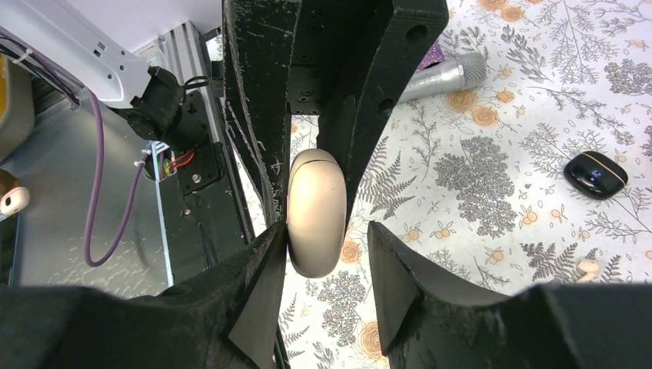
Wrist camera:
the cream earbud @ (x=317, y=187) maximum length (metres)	0.053
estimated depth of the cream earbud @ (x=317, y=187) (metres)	0.126
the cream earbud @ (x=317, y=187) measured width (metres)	0.023
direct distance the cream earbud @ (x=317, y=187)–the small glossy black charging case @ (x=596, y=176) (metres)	0.366
